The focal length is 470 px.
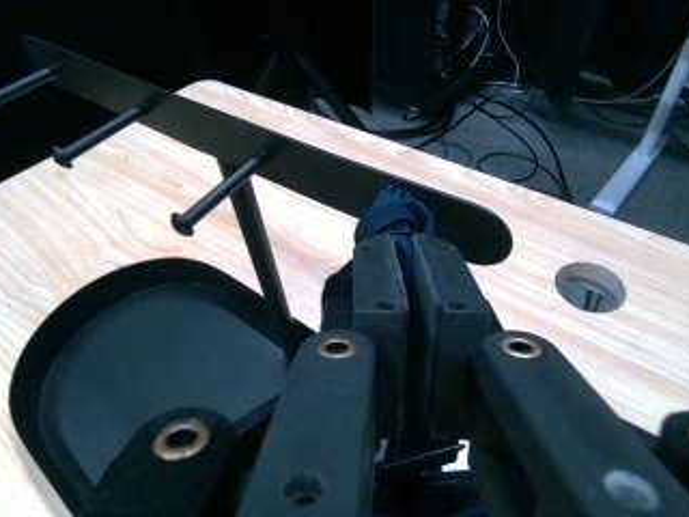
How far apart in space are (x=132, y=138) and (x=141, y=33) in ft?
2.759

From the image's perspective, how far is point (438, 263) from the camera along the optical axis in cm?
9.3

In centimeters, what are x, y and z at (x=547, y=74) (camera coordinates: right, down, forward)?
(64.3, -58.1, 144.4)

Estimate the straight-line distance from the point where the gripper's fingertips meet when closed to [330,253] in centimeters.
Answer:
27.8

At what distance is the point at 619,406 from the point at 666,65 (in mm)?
1639

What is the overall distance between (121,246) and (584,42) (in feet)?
4.243

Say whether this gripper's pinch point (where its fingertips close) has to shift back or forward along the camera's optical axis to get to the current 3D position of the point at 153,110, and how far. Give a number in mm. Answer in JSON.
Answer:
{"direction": "forward", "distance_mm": 84}

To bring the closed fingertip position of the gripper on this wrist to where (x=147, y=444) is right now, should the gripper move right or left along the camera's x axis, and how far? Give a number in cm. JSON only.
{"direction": "left", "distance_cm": 3.7}

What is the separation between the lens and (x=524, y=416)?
5.6 cm

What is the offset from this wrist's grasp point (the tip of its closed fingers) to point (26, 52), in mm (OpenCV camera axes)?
(-168, -107, 121)

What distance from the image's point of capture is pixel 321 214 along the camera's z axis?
424mm

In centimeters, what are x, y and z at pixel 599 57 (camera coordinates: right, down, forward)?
(93.9, -74.1, 167.3)

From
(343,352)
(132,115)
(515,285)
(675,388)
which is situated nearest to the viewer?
(343,352)

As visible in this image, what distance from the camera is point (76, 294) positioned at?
1.125ft

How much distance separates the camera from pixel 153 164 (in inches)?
19.96

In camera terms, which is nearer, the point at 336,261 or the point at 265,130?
the point at 265,130

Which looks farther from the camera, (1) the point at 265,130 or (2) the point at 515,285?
(2) the point at 515,285

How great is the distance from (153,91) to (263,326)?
18.9 cm

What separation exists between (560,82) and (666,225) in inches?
20.05

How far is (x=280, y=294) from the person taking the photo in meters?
0.272

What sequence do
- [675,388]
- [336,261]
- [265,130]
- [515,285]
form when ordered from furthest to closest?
[336,261] > [515,285] > [675,388] > [265,130]

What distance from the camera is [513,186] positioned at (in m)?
0.426

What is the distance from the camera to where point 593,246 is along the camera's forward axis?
36.5 centimetres

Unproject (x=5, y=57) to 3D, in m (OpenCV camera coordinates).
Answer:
(-0.708, -0.422, 1.001)

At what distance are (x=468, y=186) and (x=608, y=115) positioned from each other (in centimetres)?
147.9

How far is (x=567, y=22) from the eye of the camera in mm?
1297

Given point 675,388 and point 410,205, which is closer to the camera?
point 410,205
